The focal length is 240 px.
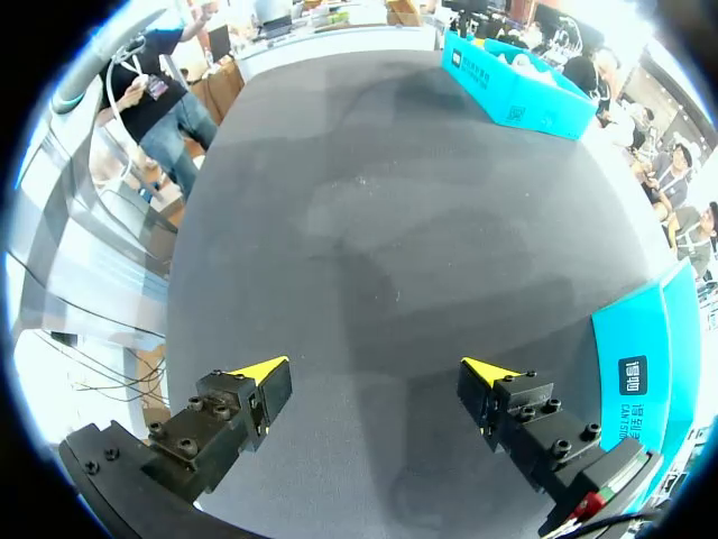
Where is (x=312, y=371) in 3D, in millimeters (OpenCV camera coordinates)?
(-68, 104, 238)

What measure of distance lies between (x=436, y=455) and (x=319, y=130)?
1.742ft

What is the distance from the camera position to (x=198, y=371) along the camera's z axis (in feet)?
0.770

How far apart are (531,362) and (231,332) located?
0.374 metres

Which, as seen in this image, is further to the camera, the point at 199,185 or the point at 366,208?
the point at 199,185

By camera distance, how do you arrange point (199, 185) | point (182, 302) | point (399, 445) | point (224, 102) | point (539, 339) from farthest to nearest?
point (224, 102)
point (199, 185)
point (182, 302)
point (539, 339)
point (399, 445)

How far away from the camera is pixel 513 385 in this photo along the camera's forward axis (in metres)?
0.066

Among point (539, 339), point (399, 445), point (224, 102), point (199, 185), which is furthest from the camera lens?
point (224, 102)

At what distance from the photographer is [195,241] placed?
0.993ft

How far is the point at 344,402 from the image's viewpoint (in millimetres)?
225

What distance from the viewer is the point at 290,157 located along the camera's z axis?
1.149ft

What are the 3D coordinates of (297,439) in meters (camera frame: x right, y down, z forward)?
(-0.087, 0.185, 0.210)

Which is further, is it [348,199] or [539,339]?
[348,199]

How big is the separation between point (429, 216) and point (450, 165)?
0.112m

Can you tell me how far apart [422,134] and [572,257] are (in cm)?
32.9

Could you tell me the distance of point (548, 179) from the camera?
1.067ft

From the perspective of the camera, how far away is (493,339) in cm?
24.1

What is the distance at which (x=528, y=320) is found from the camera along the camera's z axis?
0.246m

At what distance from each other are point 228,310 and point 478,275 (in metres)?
0.321

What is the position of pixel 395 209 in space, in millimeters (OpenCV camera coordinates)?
(27, -88, 303)

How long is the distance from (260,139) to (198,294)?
323mm

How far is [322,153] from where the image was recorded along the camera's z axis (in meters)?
0.348

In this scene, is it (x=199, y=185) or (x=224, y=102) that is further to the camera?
(x=224, y=102)
